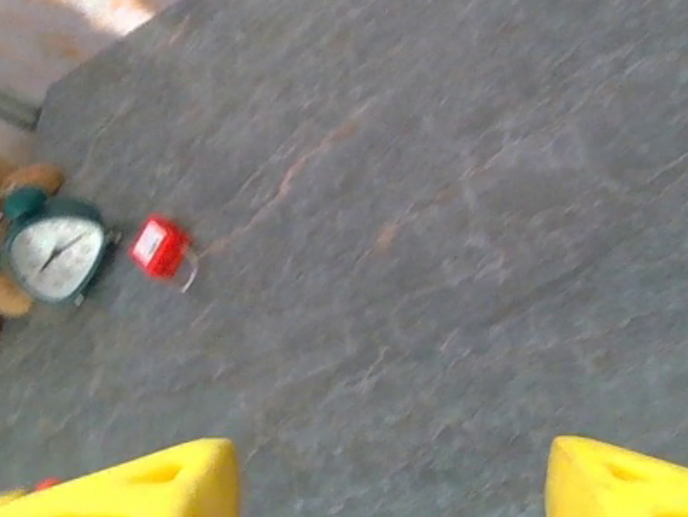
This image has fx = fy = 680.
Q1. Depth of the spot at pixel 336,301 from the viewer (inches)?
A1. about 17.0in

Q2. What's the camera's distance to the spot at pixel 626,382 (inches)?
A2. about 11.8in

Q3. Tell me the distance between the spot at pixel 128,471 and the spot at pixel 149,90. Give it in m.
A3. about 0.658m

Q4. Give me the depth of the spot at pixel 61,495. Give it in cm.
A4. about 7.7cm

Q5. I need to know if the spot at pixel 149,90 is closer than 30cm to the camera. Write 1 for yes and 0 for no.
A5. 0

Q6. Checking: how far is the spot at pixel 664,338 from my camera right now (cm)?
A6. about 29.5cm

